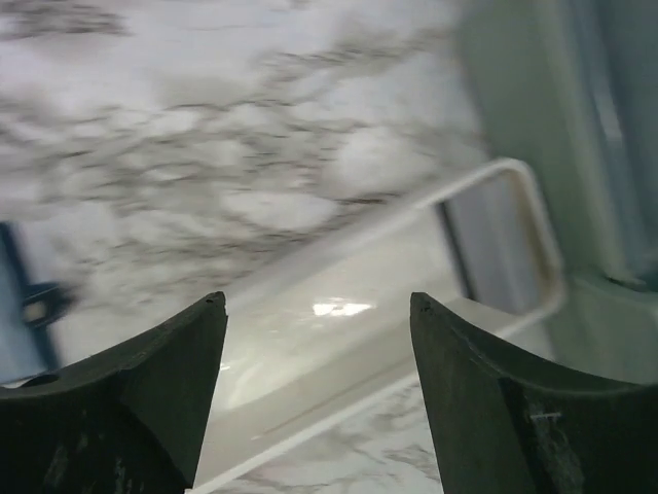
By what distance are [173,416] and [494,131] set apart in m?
0.247

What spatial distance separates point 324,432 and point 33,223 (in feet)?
0.808

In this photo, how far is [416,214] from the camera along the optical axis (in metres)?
0.280

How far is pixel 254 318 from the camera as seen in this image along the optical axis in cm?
27.9

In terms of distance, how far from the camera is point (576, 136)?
171 mm

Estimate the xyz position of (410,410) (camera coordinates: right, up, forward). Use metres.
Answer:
(0.061, -0.125, 0.314)

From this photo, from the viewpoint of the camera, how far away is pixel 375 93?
0.262m

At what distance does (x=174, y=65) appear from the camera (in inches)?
9.53

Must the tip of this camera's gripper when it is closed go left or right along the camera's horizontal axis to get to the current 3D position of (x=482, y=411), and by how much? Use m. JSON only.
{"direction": "right", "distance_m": 0.034}

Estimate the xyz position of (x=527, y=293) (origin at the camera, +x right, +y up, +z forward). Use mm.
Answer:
(119, -27, 243)

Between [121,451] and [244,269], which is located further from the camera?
[244,269]

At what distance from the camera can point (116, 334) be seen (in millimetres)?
271

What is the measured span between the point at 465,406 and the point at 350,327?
0.665ft

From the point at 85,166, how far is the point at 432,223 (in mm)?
227

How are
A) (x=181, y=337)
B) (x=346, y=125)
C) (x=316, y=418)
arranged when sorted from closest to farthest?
(x=181, y=337) → (x=316, y=418) → (x=346, y=125)

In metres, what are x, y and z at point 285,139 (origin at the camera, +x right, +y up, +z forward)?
(-0.030, 0.071, 0.260)

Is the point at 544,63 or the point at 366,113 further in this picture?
the point at 366,113

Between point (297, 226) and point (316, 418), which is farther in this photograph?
point (297, 226)

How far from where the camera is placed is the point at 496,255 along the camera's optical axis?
0.779 feet

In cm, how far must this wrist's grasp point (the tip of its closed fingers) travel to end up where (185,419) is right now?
6.0

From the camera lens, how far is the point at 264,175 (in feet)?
0.862

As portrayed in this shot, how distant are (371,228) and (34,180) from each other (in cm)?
21.4

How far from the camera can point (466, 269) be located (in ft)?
0.907

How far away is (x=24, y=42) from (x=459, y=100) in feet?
0.872

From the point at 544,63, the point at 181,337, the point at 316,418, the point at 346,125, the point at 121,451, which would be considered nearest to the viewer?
the point at 121,451

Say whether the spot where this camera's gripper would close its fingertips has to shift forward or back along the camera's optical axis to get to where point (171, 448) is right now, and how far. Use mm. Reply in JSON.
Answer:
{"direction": "back", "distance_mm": 52}

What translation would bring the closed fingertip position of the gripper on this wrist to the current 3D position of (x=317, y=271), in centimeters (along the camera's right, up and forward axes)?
(-0.4, 0.5, 12.8)
